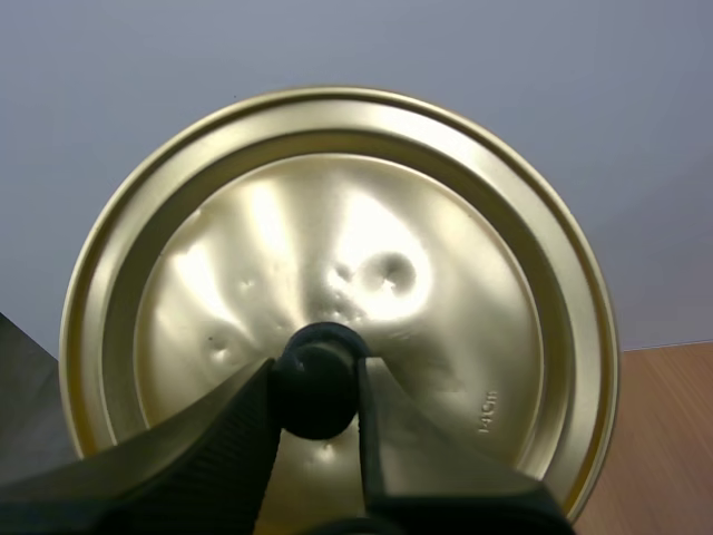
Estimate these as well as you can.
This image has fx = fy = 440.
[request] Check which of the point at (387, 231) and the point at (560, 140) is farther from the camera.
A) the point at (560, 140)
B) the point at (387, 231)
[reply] A)
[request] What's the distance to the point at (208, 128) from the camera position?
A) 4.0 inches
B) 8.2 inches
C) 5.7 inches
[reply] C)
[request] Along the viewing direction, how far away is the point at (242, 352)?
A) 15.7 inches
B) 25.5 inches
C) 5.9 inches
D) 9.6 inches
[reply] C)
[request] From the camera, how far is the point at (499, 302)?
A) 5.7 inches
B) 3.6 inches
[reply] A)
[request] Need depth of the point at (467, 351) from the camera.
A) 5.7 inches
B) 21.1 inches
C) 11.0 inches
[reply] A)
